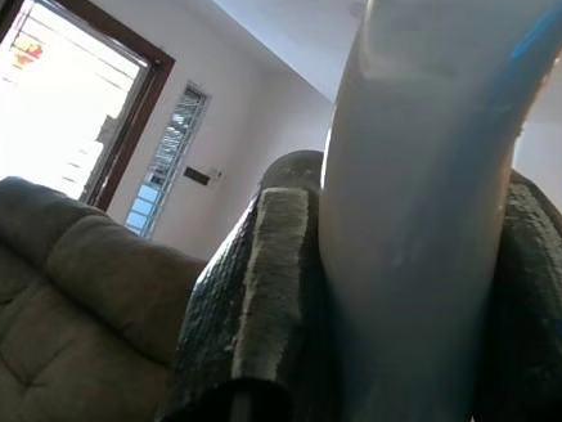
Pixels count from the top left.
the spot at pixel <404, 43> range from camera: 6.0 centimetres
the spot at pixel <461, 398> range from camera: 6.5 centimetres
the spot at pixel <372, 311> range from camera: 6.1 centimetres
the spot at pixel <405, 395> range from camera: 6.5 centimetres
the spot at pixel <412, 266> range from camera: 5.8 centimetres
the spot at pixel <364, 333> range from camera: 6.3 centimetres
